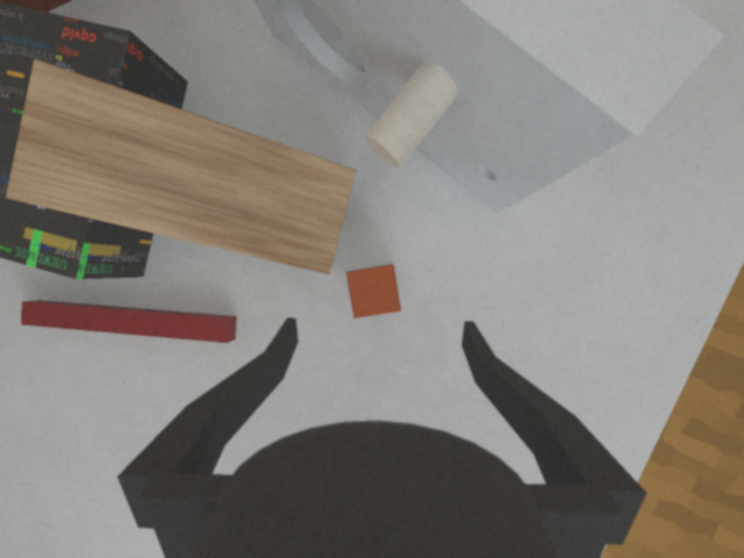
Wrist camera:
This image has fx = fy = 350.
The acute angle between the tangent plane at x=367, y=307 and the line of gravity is 90 degrees.
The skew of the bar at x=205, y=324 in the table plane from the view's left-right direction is 4 degrees.
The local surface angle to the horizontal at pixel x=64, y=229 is 0 degrees.
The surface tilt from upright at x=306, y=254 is 67 degrees.
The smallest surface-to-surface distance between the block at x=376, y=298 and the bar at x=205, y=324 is 76 mm.
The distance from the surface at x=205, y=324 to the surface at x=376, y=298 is 106 mm.
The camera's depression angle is 85 degrees.
